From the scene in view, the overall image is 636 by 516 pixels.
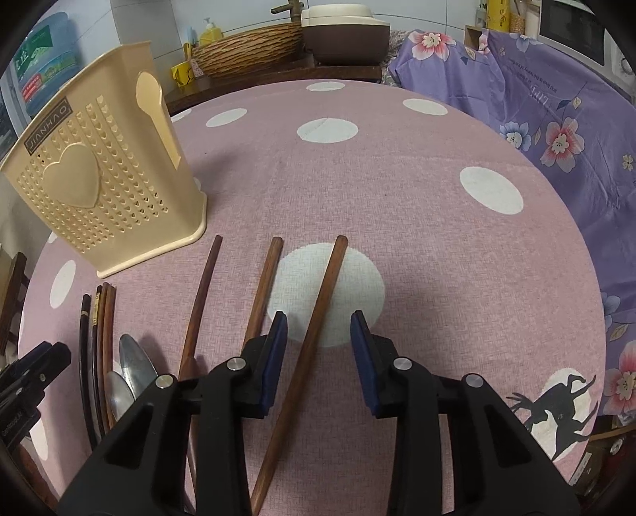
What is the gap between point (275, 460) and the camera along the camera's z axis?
0.296ft

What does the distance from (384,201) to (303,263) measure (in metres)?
0.08

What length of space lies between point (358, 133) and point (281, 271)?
19.1 centimetres

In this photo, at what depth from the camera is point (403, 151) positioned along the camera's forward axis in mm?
224

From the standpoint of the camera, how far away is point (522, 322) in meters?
0.11

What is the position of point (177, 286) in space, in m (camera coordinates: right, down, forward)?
(-0.103, 0.022, 0.156)

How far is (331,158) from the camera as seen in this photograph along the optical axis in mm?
223

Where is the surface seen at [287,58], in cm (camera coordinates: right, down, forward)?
(-9.8, -62.0, 57.6)

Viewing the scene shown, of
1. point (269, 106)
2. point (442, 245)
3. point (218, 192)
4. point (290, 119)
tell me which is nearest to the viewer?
point (442, 245)

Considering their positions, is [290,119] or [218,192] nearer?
[218,192]

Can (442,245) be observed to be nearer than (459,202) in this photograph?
Yes

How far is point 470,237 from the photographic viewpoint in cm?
15.6

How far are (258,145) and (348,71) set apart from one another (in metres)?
0.47

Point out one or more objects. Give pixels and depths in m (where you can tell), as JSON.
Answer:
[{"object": "purple floral cover", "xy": [557, 131]}, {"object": "cooker", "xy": [346, 35]}, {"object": "brown wooden stick", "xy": [313, 329], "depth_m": 0.131}, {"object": "wicker basket", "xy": [247, 47]}]

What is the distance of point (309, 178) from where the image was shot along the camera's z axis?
0.684 ft

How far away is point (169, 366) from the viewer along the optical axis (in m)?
0.12

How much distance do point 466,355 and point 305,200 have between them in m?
0.16

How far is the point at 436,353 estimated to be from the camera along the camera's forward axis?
115 millimetres
